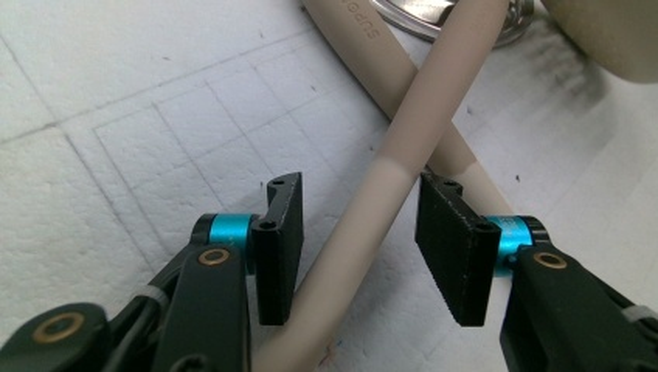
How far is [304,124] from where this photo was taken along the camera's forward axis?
0.412 feet

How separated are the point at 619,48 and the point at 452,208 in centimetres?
14.4

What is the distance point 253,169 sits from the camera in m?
0.113

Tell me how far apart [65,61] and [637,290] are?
23.3cm

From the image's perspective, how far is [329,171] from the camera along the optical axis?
0.395ft

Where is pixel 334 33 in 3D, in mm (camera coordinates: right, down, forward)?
(3, -62, 137)

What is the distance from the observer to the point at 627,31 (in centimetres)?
14.0

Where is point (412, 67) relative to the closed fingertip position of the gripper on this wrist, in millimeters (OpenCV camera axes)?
(22, -53, 19)

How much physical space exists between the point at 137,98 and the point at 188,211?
0.044m

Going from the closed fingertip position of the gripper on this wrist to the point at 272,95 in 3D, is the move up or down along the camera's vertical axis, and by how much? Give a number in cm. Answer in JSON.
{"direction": "up", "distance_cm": 4.1}

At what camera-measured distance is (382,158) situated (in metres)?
0.095

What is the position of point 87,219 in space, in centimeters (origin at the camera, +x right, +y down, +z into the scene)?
(-6.7, 1.0, 9.3)

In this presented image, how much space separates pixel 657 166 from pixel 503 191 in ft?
0.362

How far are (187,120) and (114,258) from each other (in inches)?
1.91

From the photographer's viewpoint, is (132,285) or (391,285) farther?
(391,285)

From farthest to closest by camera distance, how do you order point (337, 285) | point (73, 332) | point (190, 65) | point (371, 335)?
point (190, 65) → point (371, 335) → point (337, 285) → point (73, 332)

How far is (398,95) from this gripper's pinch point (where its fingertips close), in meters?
0.048

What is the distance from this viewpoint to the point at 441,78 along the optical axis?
0.336 feet

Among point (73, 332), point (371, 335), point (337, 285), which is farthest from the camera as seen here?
point (371, 335)

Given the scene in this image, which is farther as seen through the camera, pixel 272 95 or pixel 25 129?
pixel 272 95

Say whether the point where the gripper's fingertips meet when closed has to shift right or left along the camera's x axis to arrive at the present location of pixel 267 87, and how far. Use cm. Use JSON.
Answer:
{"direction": "left", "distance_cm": 3.4}

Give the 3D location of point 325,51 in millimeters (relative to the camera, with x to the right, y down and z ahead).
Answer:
(-1, -57, 143)

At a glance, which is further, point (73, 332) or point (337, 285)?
point (337, 285)

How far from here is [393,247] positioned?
116 millimetres

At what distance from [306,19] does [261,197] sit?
88mm

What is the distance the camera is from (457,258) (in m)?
0.075

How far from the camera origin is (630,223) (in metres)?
0.155
